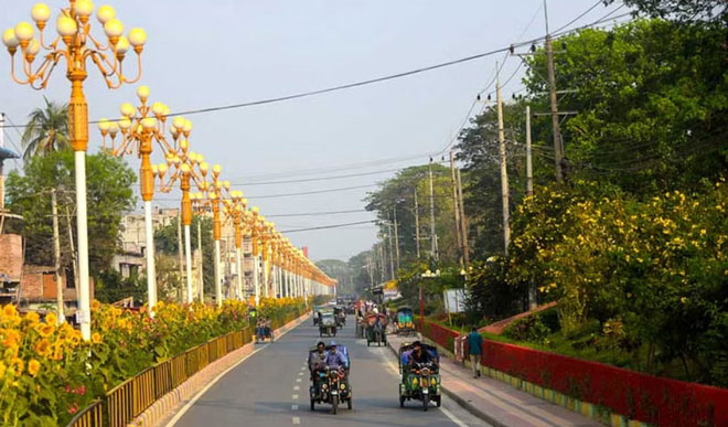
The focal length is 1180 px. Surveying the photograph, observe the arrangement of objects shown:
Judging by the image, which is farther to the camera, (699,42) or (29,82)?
(699,42)

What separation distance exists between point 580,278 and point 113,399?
16.6 meters

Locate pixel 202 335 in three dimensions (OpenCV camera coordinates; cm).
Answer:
(-556, 421, 4050)

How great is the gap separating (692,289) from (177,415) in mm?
12307

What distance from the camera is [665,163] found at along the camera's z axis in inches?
1870

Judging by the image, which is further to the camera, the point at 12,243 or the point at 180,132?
the point at 12,243

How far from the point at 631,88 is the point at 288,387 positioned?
3451 cm

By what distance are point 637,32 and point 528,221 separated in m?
30.7

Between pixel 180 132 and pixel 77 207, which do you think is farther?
pixel 180 132

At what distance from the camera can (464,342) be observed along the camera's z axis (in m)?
40.5

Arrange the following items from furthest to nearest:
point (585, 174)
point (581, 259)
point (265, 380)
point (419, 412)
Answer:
point (585, 174), point (265, 380), point (581, 259), point (419, 412)

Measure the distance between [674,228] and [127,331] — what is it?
1223 centimetres

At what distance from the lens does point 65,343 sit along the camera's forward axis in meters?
17.7

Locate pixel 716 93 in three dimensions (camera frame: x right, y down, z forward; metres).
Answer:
(13.37, -4.56, 44.66)

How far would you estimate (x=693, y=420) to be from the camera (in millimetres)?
16047

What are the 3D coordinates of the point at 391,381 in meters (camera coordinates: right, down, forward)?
(0.86, 5.31, 37.28)

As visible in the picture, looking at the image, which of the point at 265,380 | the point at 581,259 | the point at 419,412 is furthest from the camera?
the point at 265,380

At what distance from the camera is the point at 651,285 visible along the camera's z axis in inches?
771

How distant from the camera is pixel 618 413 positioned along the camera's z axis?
797 inches

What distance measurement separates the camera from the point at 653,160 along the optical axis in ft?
173

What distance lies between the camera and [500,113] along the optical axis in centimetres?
5072

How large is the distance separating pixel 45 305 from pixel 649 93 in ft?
131

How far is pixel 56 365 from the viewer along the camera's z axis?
51.5 feet
